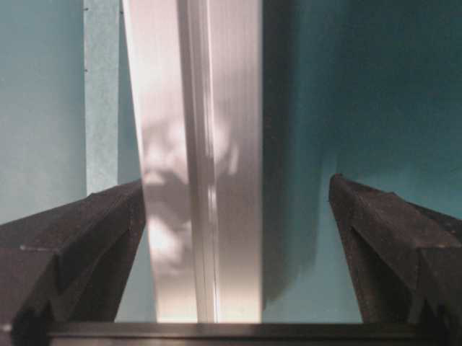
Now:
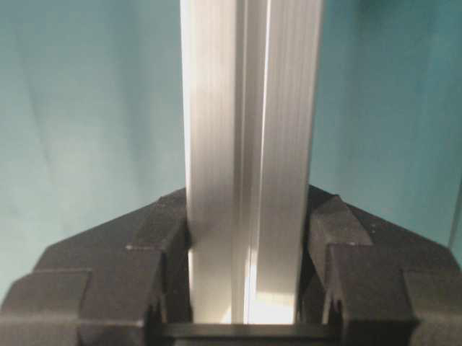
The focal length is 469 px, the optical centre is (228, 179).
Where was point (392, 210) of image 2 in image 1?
out of view
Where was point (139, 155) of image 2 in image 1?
out of view
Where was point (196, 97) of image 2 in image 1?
moved
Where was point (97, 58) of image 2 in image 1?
out of view
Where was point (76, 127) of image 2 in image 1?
out of view
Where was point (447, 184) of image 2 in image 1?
out of view
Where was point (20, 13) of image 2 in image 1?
out of view
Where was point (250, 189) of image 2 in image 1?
moved
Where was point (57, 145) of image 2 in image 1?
out of view
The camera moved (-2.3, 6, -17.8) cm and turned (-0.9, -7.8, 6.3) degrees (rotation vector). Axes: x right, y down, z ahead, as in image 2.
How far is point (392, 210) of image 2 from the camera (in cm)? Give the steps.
Match in image 1: out of view, so can't triangulate
Estimated depth ≈ 38.3 cm
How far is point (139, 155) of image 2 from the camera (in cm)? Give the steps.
Match in image 1: out of view, so can't triangulate
Estimated depth ≈ 38.4 cm
